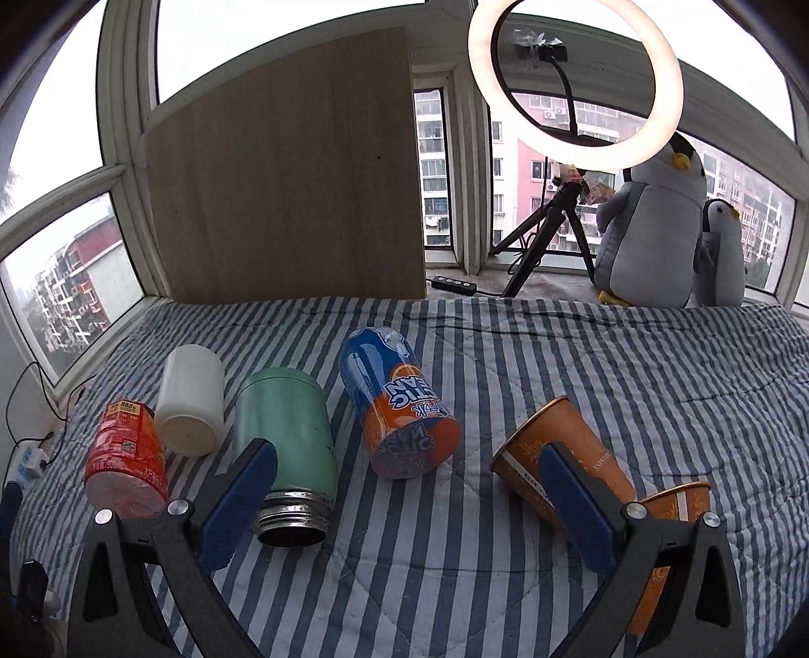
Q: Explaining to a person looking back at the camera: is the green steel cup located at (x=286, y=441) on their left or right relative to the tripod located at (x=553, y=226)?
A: right
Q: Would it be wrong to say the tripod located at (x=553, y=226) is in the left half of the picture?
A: yes
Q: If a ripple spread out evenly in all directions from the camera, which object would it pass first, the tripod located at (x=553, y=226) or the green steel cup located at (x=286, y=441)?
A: the green steel cup
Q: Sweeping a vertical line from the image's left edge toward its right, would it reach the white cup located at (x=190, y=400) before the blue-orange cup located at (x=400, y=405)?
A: yes
